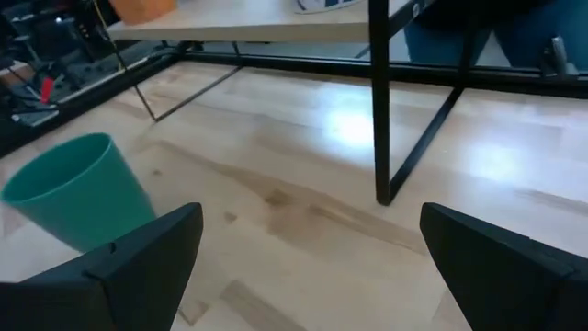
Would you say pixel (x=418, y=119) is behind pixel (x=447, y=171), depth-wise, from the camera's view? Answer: yes
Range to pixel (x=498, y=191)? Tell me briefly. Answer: 22.9 cm.
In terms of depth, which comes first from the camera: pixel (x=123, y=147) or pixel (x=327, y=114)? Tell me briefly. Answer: Pixel (x=327, y=114) is in front.
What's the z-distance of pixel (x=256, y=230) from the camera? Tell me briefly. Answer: The camera is 25.8 cm from pixel (x=256, y=230).
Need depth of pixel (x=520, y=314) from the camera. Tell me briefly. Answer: 6.9 cm.
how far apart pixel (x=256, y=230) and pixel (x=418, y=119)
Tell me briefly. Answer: Looks like 20.7 cm.
